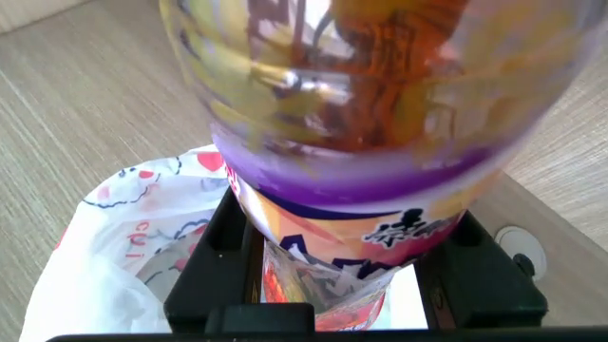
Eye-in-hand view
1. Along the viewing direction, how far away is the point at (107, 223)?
around 22.4 cm
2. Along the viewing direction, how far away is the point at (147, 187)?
around 25.1 cm
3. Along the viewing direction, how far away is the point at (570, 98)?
around 28.1 cm
